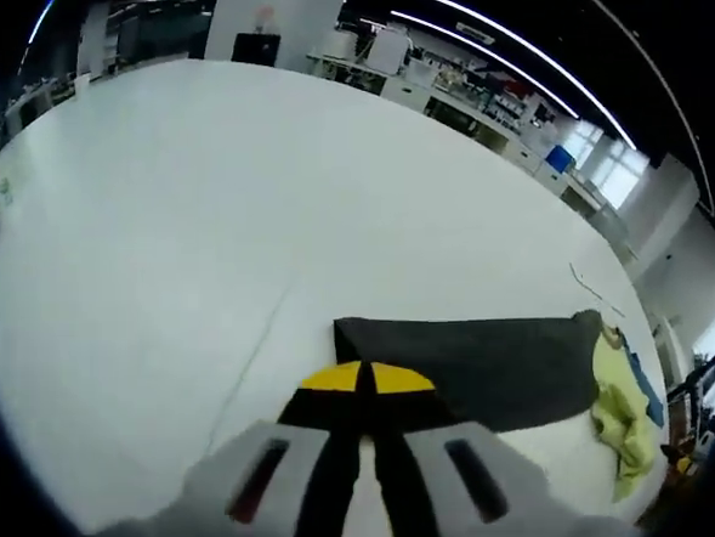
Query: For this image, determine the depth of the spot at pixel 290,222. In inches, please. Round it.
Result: The camera is 9 inches from the spot at pixel 290,222.
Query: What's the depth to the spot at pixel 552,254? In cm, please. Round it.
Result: Around 39 centimeters.
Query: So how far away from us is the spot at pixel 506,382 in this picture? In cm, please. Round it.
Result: The camera is 18 centimeters from the spot at pixel 506,382.
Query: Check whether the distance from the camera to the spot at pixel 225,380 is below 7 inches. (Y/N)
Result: Y
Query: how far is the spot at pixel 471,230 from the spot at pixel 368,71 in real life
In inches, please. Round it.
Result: I get 81 inches.
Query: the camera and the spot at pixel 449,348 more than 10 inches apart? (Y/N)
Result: N
